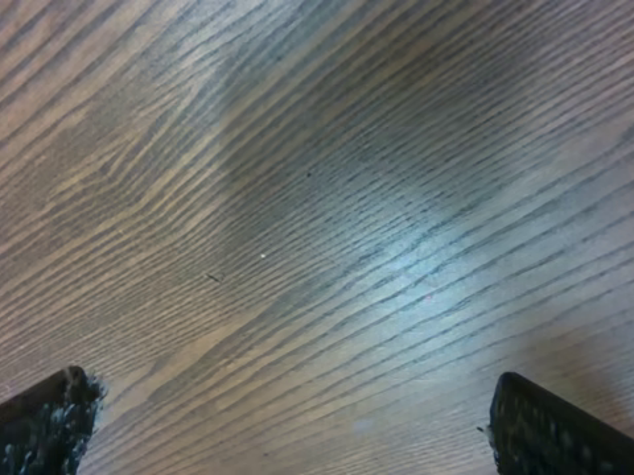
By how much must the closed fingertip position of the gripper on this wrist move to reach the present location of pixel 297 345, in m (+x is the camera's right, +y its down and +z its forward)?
(-0.006, 0.019, 0.118)

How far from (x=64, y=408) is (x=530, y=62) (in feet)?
0.521

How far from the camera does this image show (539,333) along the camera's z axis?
0.197 m

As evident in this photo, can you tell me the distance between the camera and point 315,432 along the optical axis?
247mm

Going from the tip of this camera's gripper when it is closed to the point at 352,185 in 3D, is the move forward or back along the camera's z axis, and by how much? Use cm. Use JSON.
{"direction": "forward", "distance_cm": 7.2}

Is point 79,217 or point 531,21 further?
point 79,217

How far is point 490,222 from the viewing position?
0.171m

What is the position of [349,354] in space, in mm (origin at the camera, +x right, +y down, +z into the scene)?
(16, 58, 213)

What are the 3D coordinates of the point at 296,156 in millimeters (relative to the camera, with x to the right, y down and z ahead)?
(-8, -31, 163)

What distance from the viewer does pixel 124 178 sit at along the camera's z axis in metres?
0.174

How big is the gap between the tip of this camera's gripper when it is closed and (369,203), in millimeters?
93

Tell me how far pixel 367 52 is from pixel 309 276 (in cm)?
9.5

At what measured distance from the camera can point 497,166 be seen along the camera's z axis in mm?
159

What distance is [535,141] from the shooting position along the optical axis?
153 millimetres

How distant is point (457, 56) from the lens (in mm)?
141

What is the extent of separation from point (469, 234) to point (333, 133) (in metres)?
0.068

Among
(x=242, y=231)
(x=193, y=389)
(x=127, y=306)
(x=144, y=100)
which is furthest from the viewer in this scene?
(x=193, y=389)

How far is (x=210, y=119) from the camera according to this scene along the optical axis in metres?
0.158

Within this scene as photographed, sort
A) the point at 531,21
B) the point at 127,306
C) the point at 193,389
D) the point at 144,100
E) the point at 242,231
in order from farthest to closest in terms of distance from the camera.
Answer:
1. the point at 193,389
2. the point at 127,306
3. the point at 242,231
4. the point at 144,100
5. the point at 531,21

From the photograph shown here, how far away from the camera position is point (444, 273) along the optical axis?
0.184m

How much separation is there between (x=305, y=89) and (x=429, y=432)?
0.636 ft

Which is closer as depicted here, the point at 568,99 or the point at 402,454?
the point at 568,99

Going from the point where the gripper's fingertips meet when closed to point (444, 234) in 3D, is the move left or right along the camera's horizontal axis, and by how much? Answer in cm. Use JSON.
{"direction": "right", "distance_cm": 5.5}

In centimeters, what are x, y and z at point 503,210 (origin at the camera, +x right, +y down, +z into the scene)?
(7.2, -1.0, 16.7)

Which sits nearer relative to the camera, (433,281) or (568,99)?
(568,99)

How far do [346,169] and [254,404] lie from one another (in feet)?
0.489

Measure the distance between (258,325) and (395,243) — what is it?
79 mm
